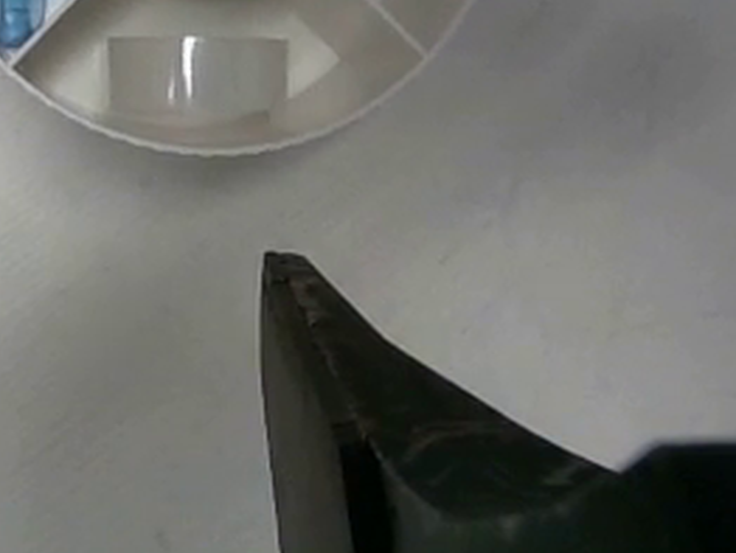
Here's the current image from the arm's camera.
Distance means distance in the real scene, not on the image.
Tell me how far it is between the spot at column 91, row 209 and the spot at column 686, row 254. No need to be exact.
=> 21cm.
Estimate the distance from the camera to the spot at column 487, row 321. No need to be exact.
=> 40cm.
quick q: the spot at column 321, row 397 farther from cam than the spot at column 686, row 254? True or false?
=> False.
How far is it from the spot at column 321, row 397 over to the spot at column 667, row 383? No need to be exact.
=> 34cm.
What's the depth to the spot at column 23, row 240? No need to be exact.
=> 35cm.
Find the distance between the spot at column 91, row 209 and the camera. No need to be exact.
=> 35cm.
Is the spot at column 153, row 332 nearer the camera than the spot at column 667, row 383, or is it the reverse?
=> The spot at column 153, row 332.
